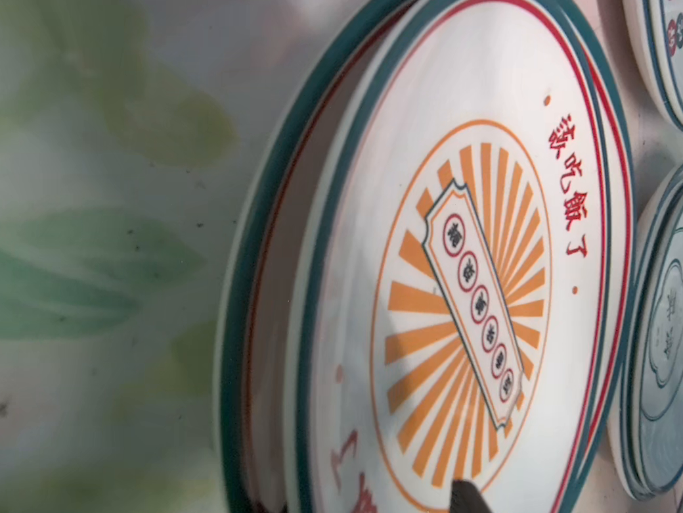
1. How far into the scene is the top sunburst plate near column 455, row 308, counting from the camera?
13.7cm.
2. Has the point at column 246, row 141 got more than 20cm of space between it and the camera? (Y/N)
N.
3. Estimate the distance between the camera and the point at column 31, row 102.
8.0cm.
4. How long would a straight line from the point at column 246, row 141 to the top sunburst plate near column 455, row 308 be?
7.8cm.
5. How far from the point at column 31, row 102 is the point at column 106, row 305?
3.6cm.
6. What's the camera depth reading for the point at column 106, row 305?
9.1cm.
